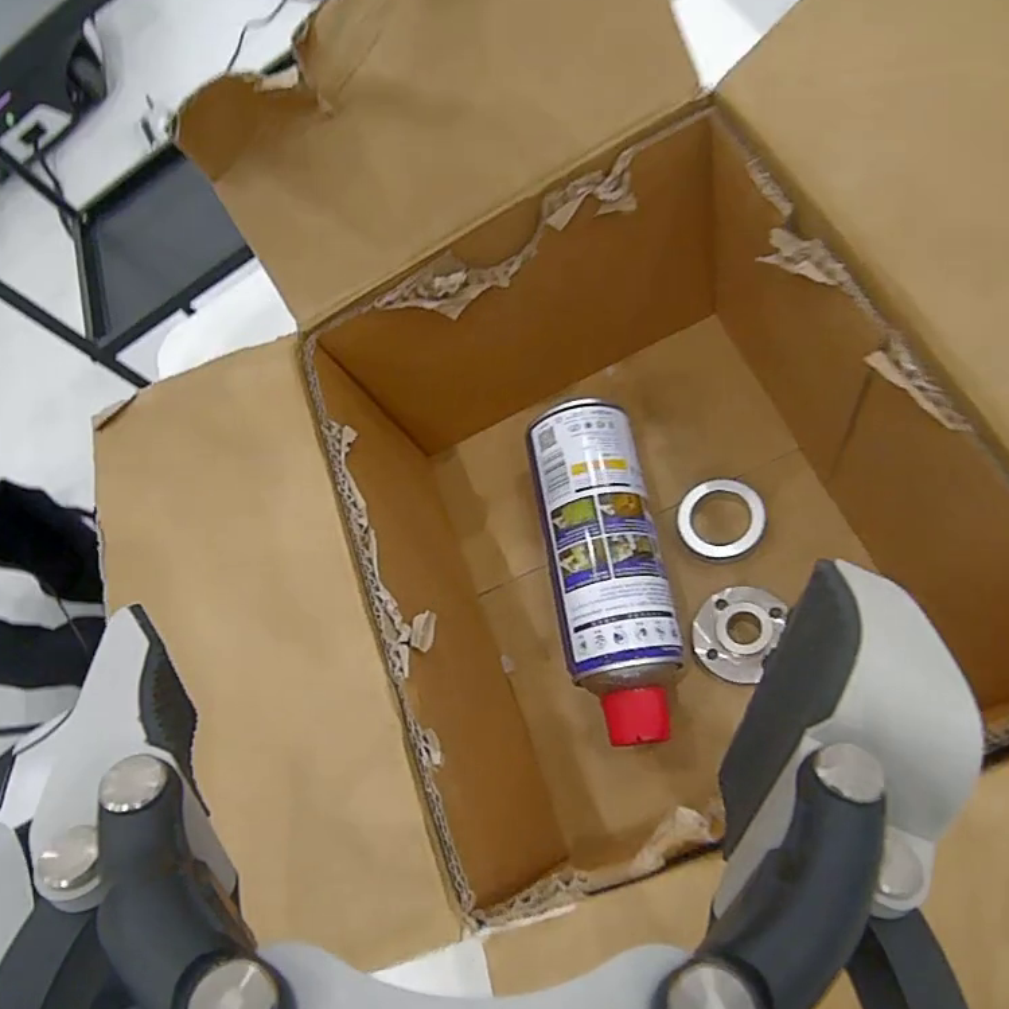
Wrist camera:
Measure longest side of the blue-labelled cylindrical metal spray can seen at column 611, row 554.
Answer: Approximately 0.197 meters.
Any idea how wide the blue-labelled cylindrical metal spray can seen at column 611, row 554 is?
Answer: Approximately 0.061 meters.
What's the 3D distance the round holed metal flange seen at column 716, row 647 to the blue-labelled cylindrical metal spray can seen at column 611, row 554?
Answer: Approximately 0.085 meters.
